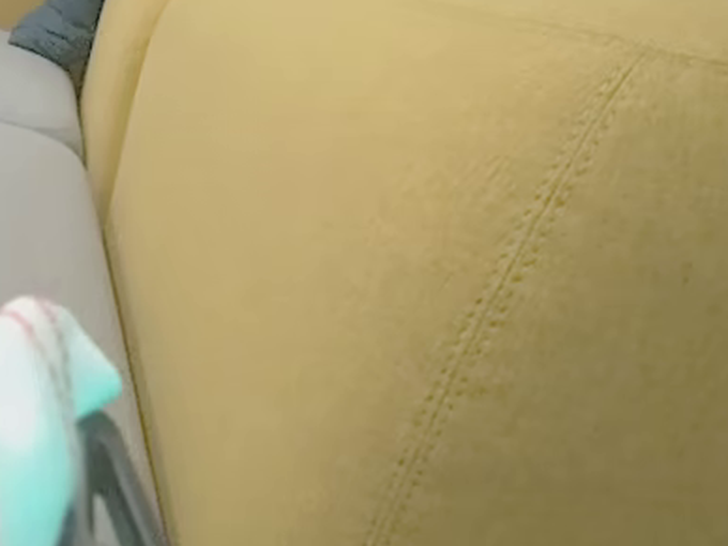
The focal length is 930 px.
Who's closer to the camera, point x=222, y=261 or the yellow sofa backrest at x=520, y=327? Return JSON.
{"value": "yellow sofa backrest at x=520, y=327"}
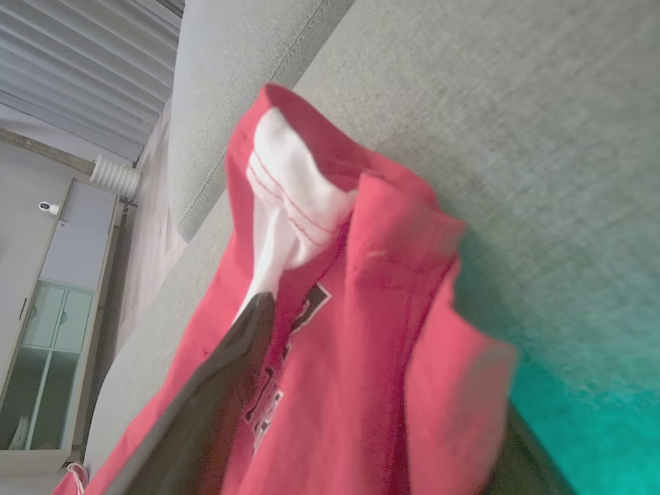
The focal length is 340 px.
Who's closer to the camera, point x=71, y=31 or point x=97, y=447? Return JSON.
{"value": "point x=97, y=447"}
